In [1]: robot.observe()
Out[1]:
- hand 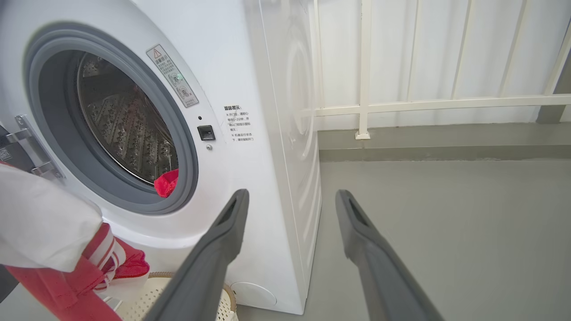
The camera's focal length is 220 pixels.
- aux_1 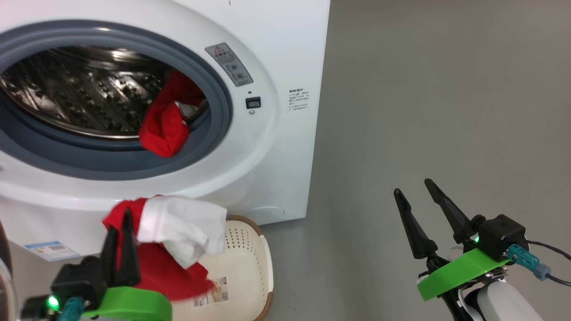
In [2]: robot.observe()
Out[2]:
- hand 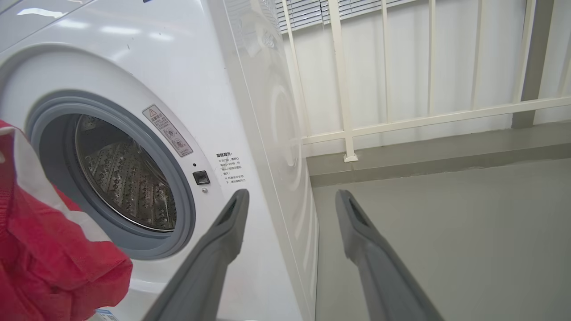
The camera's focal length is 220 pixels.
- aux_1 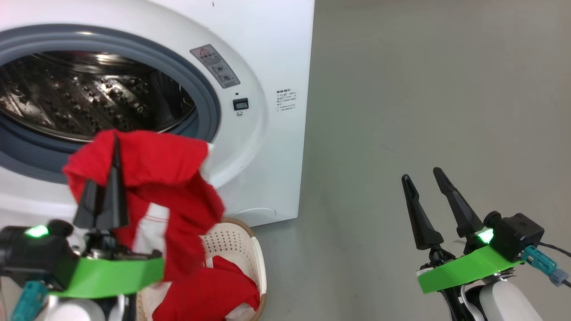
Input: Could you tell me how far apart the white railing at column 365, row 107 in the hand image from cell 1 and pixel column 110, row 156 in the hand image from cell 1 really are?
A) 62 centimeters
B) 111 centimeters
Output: B
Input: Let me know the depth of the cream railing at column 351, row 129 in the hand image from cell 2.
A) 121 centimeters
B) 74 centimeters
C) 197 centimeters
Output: A
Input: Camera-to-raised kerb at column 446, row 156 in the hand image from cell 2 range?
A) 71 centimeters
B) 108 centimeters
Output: B
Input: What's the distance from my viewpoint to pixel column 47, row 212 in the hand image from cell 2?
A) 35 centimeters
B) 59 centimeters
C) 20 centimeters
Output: C
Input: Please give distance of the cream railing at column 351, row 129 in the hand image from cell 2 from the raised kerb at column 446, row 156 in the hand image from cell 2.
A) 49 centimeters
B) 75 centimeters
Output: A
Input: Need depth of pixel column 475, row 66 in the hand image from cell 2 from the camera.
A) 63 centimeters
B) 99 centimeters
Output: B
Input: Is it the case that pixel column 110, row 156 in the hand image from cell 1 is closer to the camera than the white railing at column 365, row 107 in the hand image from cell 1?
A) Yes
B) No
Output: A
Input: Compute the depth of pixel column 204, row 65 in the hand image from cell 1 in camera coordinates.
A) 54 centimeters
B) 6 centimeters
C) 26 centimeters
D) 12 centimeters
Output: C
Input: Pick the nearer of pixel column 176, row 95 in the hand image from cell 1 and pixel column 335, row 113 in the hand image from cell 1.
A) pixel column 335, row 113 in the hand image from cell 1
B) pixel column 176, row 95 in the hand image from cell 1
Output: B
